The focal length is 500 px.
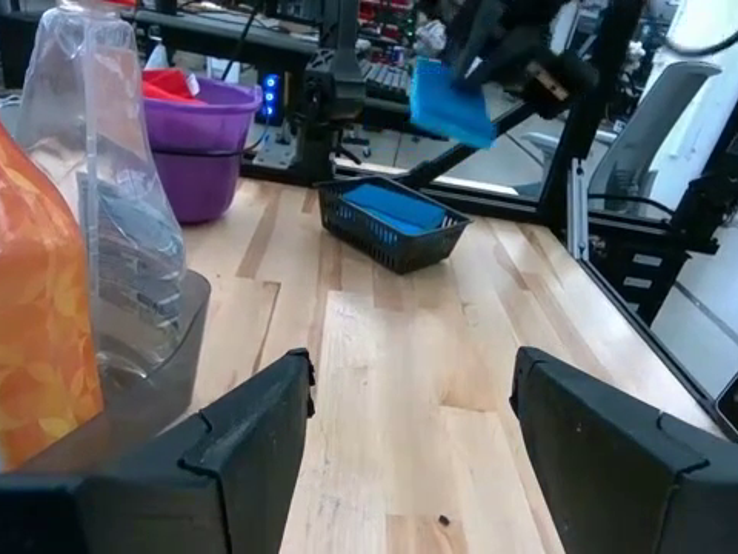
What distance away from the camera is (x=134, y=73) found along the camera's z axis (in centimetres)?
24.2

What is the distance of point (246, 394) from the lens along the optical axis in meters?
0.082

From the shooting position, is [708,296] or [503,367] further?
[708,296]

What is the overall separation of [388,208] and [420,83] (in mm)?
211

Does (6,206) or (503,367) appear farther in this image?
(503,367)

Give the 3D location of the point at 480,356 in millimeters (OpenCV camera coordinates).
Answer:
(94, 67, 420)

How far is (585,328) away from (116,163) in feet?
1.438

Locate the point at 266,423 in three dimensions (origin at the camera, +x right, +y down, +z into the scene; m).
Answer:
(-0.015, 0.022, 0.073)

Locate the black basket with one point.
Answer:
[395,223]

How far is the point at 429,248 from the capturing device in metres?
0.536

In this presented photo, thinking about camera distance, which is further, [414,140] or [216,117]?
[414,140]

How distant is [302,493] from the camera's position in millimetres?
272

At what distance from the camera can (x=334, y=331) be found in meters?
0.416

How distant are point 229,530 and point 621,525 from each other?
54 millimetres

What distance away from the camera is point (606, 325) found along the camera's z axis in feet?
1.670

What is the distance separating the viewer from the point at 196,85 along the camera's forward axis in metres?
0.547

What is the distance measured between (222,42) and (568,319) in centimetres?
96.6

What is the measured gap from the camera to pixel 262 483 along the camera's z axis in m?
0.072
